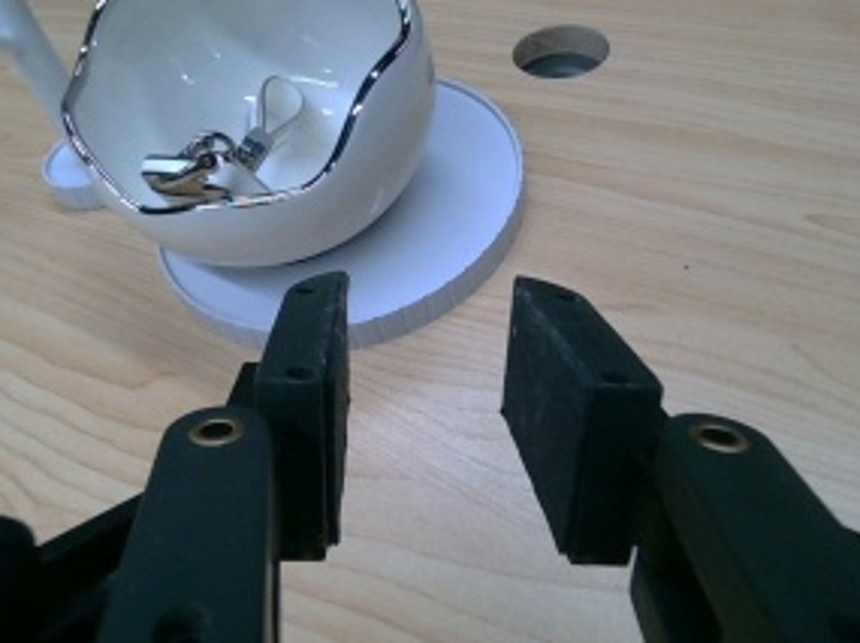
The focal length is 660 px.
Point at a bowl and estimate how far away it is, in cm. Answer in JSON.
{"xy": [251, 101], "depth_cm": 28.9}
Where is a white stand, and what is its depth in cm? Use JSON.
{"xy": [16, 37], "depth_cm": 29.0}
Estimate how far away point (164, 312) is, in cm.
28.7
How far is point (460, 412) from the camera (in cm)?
23.0
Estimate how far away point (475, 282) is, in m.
0.258
